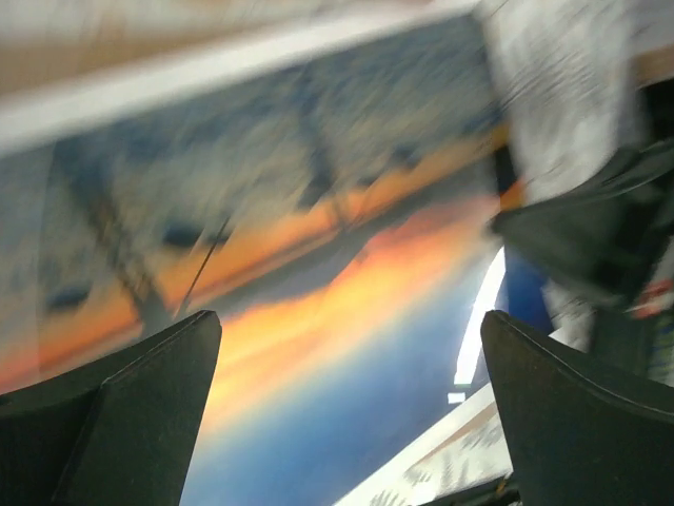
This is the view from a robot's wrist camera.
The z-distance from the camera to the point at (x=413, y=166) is 11.8 inches.
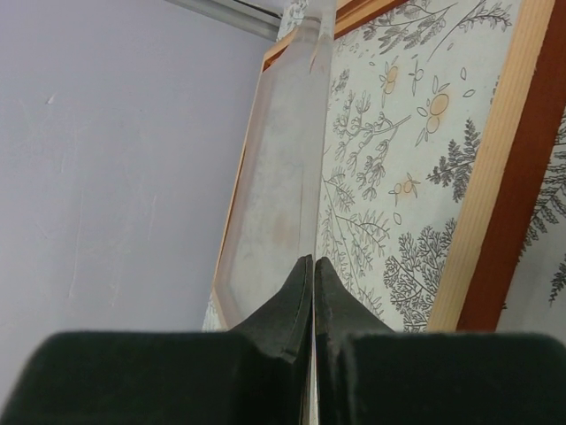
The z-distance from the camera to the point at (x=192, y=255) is 26.7 inches.
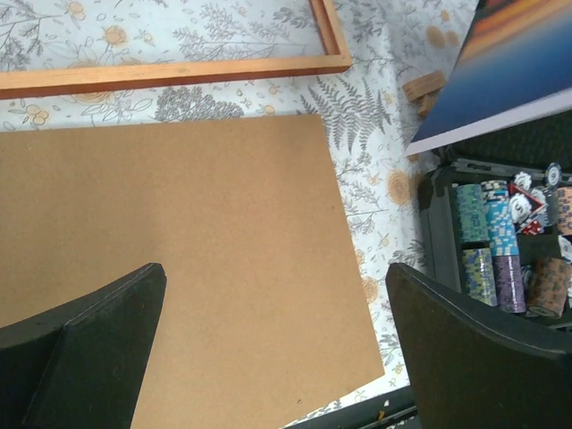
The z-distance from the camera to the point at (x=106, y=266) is 12.5 inches.
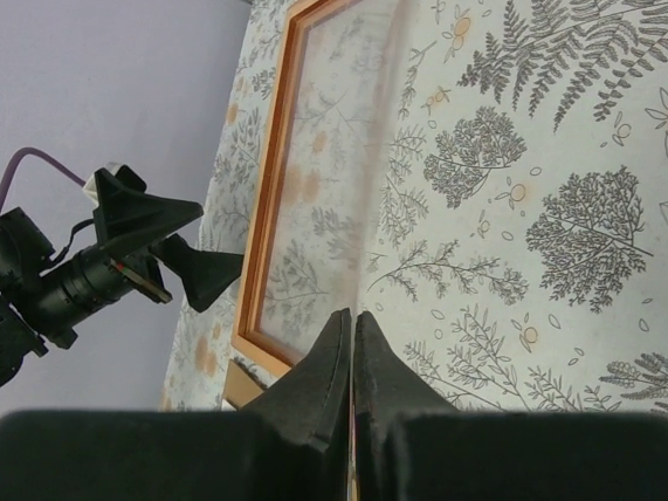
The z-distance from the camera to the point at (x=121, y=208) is 17.6 inches.
